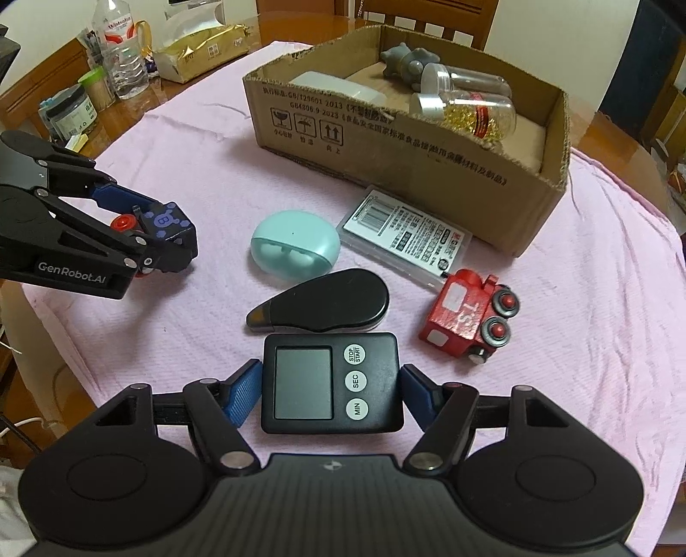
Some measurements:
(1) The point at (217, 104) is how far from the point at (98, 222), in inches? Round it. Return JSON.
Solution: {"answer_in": 11}
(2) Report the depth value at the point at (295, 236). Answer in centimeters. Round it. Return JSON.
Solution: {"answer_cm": 20}
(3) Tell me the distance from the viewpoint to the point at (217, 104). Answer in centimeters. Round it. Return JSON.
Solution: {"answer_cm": 32}
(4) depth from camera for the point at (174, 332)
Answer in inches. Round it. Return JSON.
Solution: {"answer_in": 8}
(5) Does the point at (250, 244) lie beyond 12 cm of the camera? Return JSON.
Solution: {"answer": true}
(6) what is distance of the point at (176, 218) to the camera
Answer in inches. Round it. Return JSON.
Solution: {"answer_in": 7}
